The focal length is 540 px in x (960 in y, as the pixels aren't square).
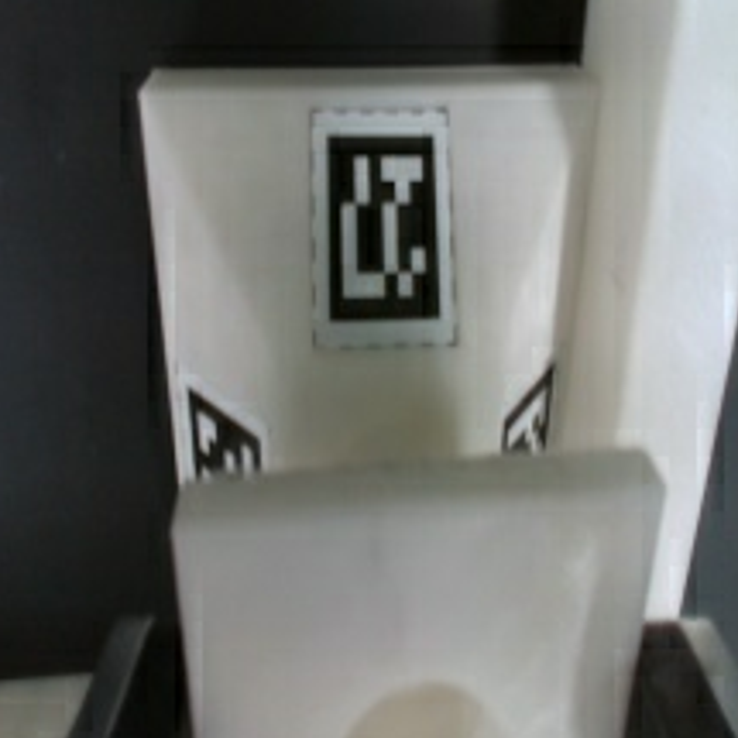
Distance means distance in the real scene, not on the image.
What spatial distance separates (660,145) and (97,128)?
4.06 inches

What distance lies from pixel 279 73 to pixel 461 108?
0.112ft

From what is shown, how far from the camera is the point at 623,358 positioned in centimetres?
9.9

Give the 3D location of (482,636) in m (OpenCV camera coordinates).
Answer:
(0.015, 0.021, 0.074)

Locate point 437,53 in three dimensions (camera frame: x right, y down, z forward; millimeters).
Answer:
(14, -36, 110)

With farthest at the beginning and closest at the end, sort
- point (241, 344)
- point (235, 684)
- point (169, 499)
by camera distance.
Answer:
point (169, 499), point (241, 344), point (235, 684)

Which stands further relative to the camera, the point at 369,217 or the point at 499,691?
the point at 369,217

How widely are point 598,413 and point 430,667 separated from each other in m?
0.051

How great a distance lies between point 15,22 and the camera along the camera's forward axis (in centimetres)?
10.2

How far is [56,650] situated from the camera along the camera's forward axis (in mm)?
139

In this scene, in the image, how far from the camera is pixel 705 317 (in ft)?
0.317

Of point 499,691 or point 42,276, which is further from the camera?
point 42,276

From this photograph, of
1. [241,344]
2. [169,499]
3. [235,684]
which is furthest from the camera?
[169,499]

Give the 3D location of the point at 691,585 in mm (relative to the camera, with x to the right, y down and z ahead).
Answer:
(92, 35, 154)

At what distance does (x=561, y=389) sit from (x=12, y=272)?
115mm

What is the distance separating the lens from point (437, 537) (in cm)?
7.0

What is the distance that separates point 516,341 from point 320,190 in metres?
0.042

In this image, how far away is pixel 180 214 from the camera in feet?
0.328

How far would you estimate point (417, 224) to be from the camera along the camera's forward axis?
0.102 m

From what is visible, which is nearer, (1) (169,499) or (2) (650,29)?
(2) (650,29)

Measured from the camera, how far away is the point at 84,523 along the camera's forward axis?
0.130 m

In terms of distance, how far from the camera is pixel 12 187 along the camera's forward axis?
0.358 ft

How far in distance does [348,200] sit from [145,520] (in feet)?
0.229
